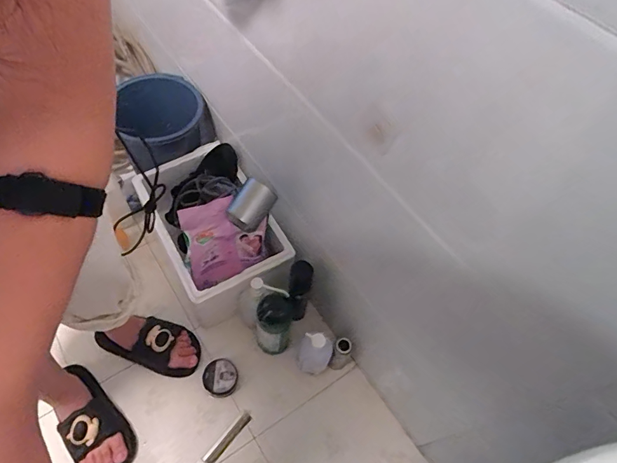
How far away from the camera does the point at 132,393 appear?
3.076 feet

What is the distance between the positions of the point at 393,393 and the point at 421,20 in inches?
30.54

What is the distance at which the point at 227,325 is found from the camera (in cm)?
103.6

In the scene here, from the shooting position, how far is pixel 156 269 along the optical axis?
1.122 m

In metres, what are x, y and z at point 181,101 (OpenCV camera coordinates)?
(-0.362, -0.368, 1.140)

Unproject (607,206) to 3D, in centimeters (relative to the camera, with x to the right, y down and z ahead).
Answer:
(31.5, -2.7, 45.6)

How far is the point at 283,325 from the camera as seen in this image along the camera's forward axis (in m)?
0.877

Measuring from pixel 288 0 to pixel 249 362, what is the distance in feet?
2.564

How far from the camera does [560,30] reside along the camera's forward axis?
0.333 m

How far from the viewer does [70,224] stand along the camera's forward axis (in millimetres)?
280

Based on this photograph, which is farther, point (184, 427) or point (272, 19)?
point (184, 427)

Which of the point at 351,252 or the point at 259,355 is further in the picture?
the point at 259,355

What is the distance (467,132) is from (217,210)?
1.788 feet

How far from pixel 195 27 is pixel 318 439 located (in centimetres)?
107.7

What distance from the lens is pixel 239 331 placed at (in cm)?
103.2

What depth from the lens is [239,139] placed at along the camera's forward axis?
3.532 feet

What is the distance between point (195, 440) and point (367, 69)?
837 mm

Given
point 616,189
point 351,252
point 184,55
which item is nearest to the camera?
point 616,189

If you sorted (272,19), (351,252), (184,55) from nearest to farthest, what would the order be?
1. (272,19)
2. (351,252)
3. (184,55)

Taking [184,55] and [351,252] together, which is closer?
[351,252]

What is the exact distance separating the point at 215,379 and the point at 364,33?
77.7 cm

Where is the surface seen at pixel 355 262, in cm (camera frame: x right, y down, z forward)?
(9.4, 6.3, 83.9)

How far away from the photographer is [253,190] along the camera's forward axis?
86.3 cm
